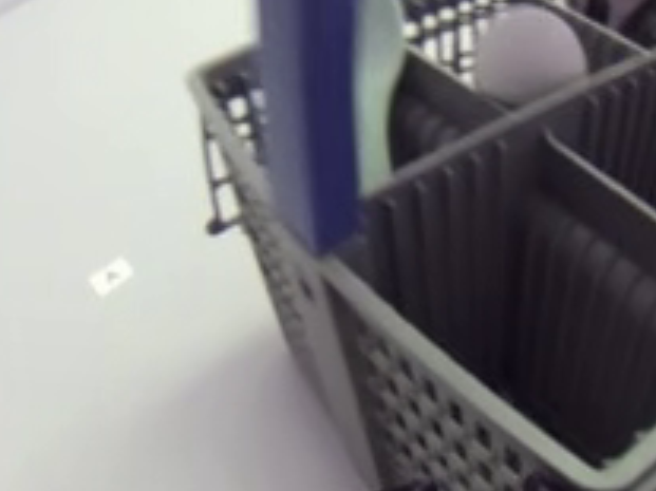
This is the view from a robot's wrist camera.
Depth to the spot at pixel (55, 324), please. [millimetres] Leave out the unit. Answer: 296
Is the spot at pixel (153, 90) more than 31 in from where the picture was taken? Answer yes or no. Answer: no
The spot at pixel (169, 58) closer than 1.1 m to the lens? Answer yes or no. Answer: yes
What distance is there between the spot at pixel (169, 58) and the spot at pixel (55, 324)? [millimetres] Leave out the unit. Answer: 204
